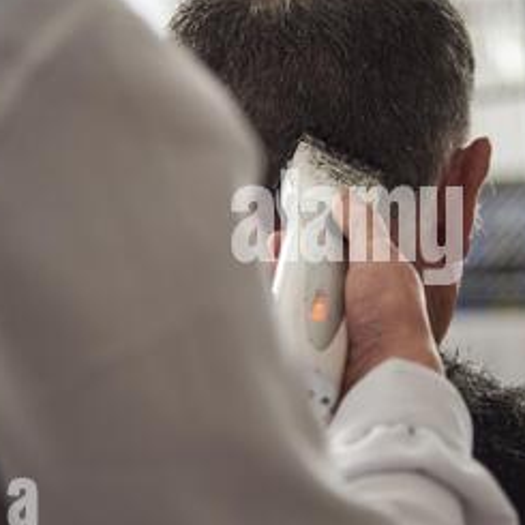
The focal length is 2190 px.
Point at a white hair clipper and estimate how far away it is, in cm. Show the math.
Position in the image: (316, 271)
Edges: (311, 138), (324, 423)
Size in the image = √((324 - 311)² + (423 - 138)²) = 285 px
True size ≈ 14.5 cm
Depth = focal length × true size / size in the image = 2190 × 14.5 / 285 = 111.4 cm
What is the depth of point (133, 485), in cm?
85.0
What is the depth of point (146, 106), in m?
0.838
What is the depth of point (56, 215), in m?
0.825
